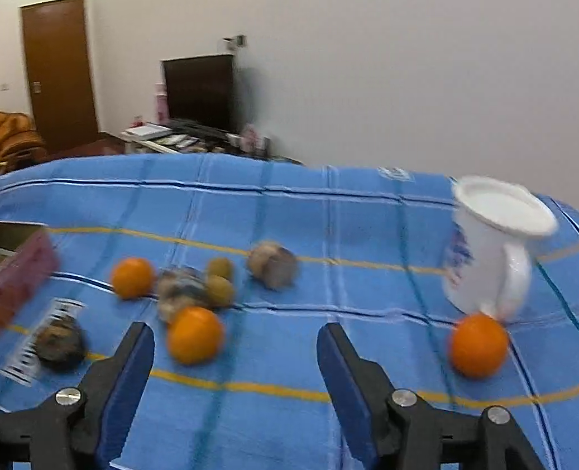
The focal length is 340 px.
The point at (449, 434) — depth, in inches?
2.6

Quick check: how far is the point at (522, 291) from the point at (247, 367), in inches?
7.9

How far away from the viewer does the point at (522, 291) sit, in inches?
7.9

